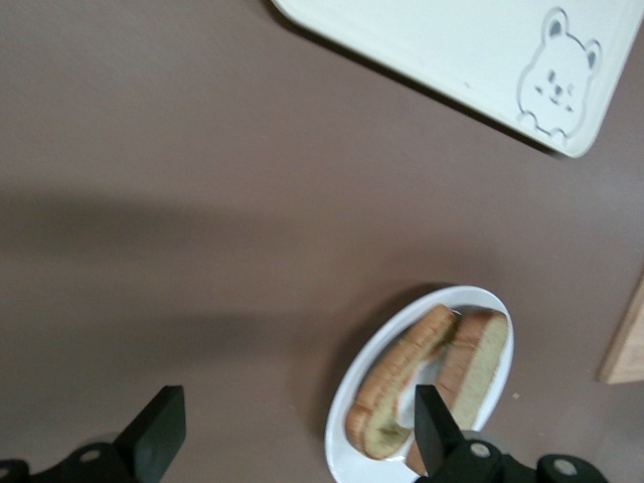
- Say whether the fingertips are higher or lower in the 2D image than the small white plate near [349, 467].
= higher
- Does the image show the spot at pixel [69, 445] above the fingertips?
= no
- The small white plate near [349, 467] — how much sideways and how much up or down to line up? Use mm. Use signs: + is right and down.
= [32, 150]
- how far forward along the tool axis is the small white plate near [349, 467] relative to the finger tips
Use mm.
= 167
